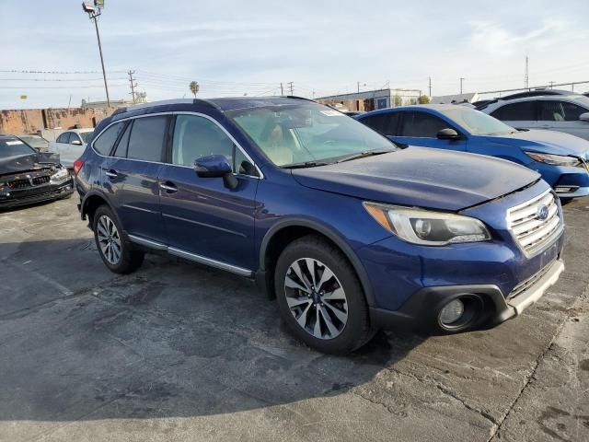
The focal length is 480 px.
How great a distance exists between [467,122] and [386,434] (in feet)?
18.0

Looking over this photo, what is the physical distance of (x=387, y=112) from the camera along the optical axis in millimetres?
7582

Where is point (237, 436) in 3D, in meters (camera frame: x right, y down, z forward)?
(-0.30, 1.13, 2.52)

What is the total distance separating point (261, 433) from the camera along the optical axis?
2525mm

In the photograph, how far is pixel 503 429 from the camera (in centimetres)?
242

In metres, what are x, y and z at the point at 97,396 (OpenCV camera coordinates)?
(-1.21, 1.08, 2.96)

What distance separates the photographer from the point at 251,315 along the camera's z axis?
3.96 meters

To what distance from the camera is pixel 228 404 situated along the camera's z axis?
9.13 feet

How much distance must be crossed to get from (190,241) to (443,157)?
213cm

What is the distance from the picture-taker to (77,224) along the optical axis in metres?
8.04

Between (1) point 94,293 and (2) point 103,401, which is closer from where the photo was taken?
(2) point 103,401

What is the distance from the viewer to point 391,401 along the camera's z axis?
106 inches

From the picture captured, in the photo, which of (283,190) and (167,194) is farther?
(167,194)

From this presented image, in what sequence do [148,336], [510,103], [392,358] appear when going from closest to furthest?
[392,358]
[148,336]
[510,103]

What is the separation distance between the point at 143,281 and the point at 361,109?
40418 mm

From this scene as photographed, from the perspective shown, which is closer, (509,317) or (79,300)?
(509,317)

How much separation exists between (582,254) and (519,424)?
3.01 m

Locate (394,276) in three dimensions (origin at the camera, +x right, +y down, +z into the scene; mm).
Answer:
(559, 311, 2695)

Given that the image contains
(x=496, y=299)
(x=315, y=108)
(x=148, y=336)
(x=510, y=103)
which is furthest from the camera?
(x=510, y=103)

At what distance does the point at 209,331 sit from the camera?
147 inches

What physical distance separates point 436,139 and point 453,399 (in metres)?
4.78

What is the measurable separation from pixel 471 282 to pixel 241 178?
174 cm

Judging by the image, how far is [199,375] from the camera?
3.11 meters
